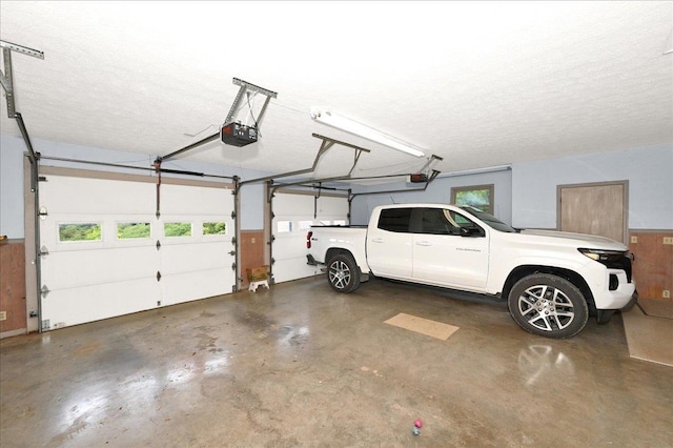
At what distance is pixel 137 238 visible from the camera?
4.82m

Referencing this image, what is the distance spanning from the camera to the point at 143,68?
83.3 inches

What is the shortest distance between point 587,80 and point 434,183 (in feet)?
17.7

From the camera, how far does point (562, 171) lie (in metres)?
5.50

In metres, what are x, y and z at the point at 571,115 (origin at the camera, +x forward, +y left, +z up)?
(3.16, -2.75, 1.27)

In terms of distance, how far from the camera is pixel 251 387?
2629 mm

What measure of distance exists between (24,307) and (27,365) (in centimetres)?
133

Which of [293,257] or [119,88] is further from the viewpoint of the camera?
[293,257]

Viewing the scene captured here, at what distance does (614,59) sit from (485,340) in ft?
10.4

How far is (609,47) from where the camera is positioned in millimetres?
1895

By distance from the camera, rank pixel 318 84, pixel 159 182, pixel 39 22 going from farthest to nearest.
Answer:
pixel 159 182 > pixel 318 84 > pixel 39 22

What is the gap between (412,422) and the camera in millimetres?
2168

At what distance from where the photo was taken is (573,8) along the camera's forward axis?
155cm

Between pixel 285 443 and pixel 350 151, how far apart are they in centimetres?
400

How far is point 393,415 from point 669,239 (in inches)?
232

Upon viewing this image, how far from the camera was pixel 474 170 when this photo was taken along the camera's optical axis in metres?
6.78

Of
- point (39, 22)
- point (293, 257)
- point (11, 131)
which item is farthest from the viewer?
point (293, 257)

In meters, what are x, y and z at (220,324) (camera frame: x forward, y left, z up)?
(4.23, 1.82, -1.57)

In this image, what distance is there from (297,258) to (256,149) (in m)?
3.51

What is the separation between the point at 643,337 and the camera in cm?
354

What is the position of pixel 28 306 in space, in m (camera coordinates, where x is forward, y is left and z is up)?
(3.89, 4.42, -1.19)

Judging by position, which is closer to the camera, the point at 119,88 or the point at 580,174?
the point at 119,88

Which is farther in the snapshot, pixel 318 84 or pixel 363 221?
pixel 363 221
